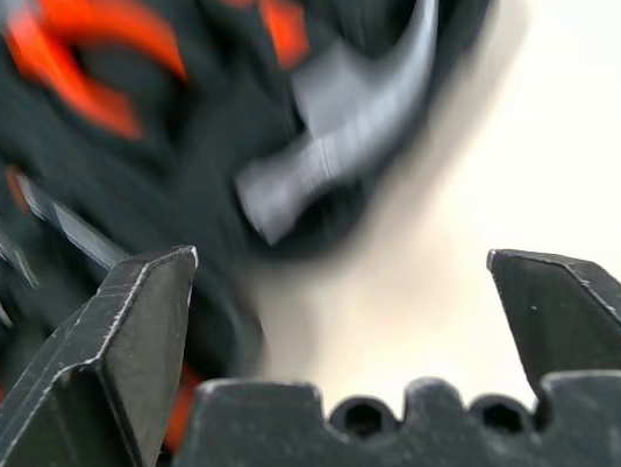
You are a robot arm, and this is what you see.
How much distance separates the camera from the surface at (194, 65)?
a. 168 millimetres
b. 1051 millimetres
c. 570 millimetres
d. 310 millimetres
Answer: a
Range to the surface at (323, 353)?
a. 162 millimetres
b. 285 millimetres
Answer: a
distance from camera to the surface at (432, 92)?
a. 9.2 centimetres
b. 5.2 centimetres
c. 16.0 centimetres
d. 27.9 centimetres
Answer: c
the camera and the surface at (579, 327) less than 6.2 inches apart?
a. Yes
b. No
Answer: a
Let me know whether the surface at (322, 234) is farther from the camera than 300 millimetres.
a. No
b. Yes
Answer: a
